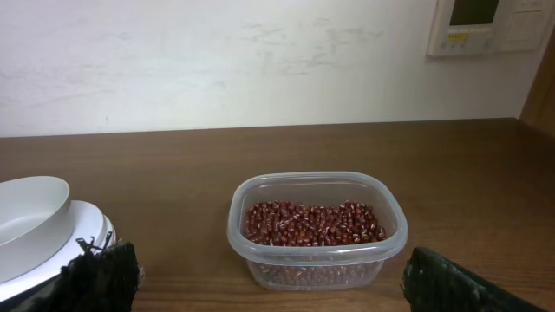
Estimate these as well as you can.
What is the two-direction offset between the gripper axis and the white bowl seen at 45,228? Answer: 8.1 in to the left / 3.6 in down
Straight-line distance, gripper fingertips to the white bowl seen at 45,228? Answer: 10.2 in
